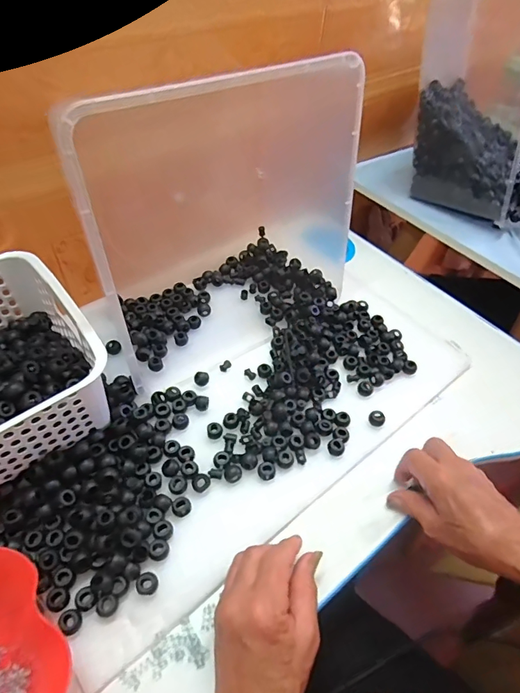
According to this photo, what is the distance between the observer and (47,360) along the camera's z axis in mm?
418

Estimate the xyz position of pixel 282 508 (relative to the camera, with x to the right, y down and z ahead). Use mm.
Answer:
(21, 157, 426)

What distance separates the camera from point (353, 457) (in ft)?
1.557

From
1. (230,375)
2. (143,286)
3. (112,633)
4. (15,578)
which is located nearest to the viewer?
(15,578)

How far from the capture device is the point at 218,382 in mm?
515

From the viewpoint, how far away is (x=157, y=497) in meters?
0.411

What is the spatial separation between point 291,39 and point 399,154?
293 millimetres

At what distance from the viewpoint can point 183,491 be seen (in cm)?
42.3

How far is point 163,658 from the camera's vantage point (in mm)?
349

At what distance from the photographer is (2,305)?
491 mm

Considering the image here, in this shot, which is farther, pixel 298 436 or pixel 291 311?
pixel 291 311

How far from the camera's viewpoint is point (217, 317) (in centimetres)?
57.6

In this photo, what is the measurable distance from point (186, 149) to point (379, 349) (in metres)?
0.337

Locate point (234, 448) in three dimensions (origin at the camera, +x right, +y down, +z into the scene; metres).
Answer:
(-0.026, 0.105, 0.456)

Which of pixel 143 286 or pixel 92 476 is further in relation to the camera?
pixel 143 286

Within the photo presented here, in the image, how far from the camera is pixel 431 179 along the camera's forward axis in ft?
2.178

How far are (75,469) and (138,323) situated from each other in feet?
0.648

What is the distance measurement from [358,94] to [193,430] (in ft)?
1.253

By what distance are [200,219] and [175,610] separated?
451mm

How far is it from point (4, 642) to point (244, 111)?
56.6 cm

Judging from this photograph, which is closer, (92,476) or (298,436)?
(92,476)

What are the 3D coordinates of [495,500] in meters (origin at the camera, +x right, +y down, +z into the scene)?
(0.195, 0.127, 0.365)

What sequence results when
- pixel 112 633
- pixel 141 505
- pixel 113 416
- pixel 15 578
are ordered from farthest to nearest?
1. pixel 113 416
2. pixel 141 505
3. pixel 112 633
4. pixel 15 578
